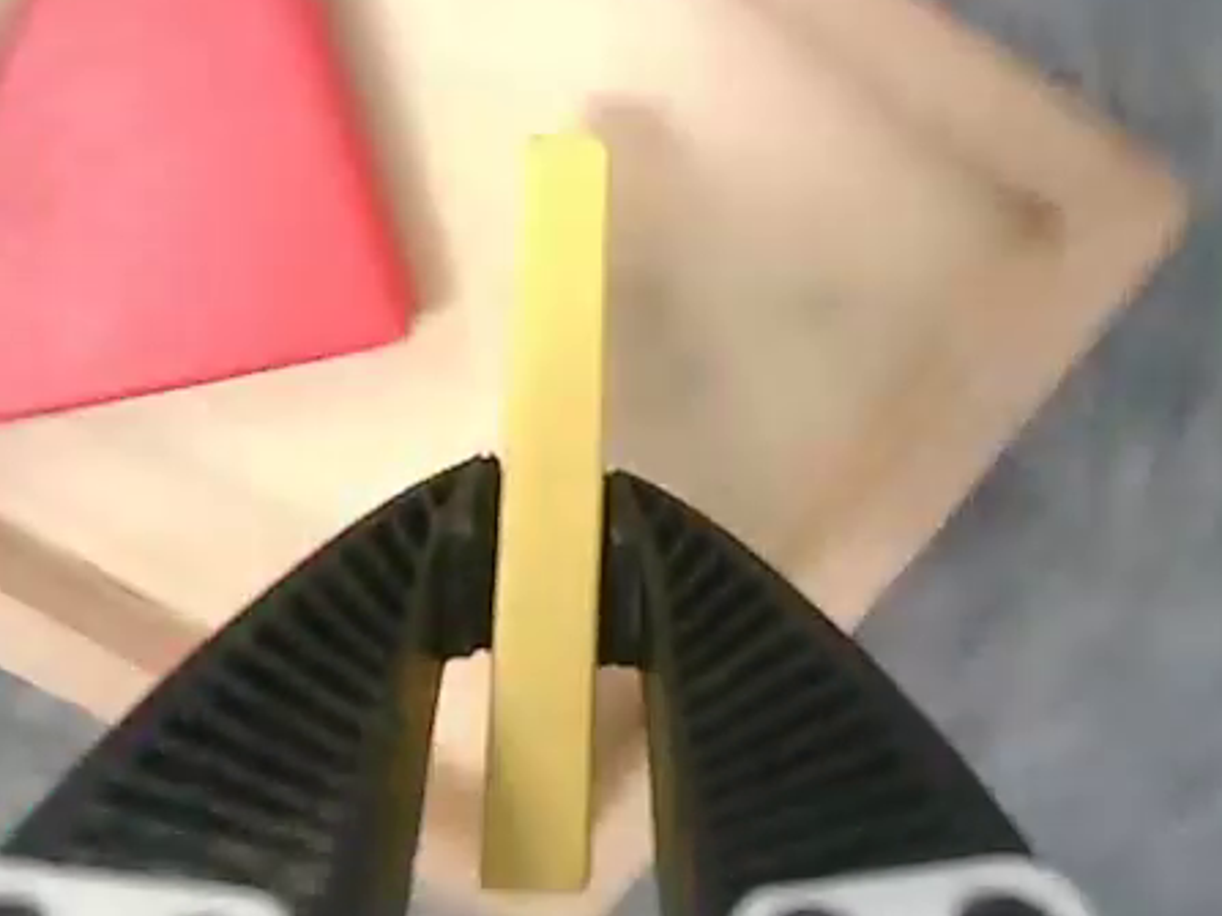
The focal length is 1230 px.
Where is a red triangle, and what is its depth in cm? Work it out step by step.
Position in the image: (154, 214)
Edge pixels: (2, 55), (390, 233)
Apparent size = √((390 − 2)² + (233 − 55)²) = 427 px
Actual size ≈ 4.3 cm
Distance from the camera = focal length × actual size / apparent size = 1230 × 4.3 / 427 = 12.4 cm
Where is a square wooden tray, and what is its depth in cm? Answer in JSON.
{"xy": [878, 233], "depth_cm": 14.1}
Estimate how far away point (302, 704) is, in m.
0.092
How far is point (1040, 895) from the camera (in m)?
0.077
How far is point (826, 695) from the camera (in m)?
0.096
